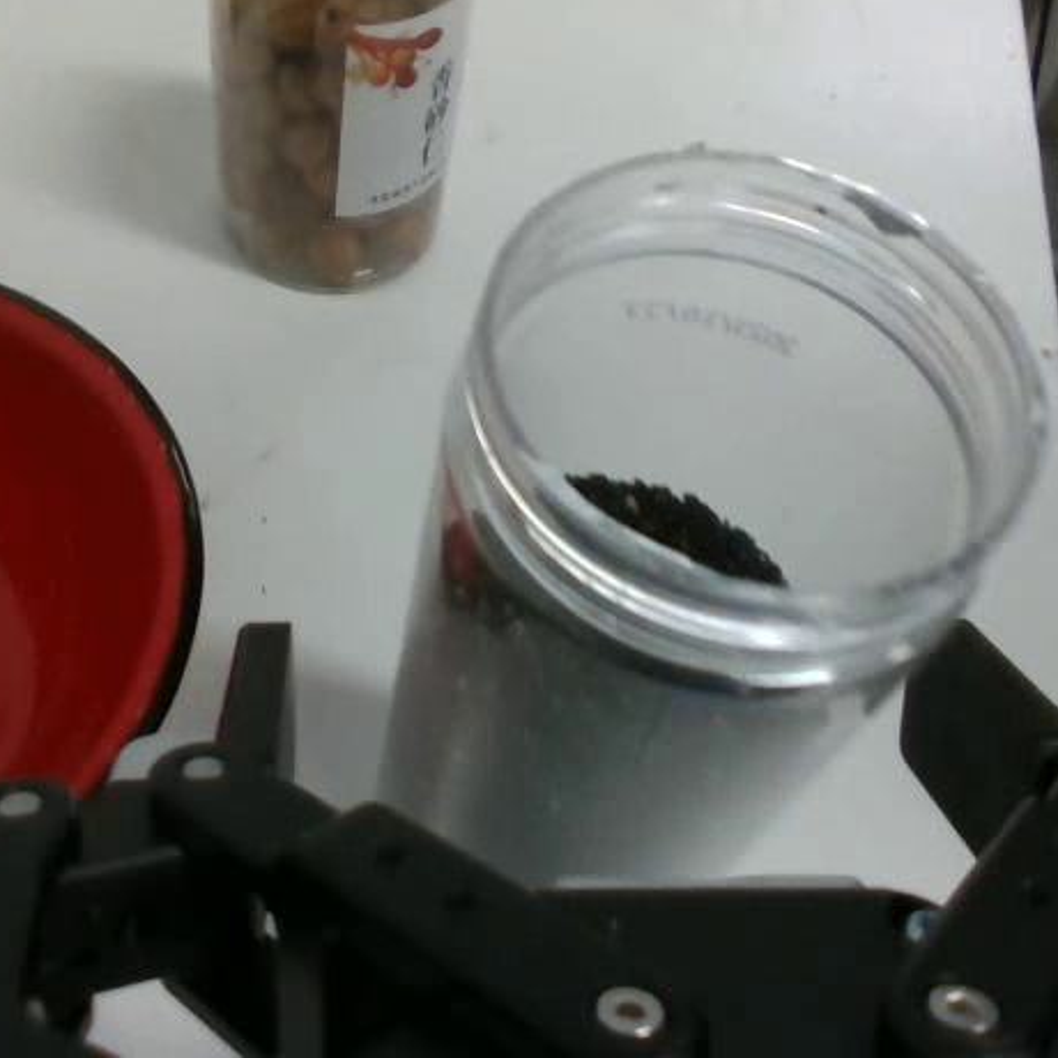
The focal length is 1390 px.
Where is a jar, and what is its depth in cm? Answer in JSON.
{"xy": [339, 47], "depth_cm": 31.4}
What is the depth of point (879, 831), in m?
0.310
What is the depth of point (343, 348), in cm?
37.4
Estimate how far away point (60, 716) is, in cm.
29.6
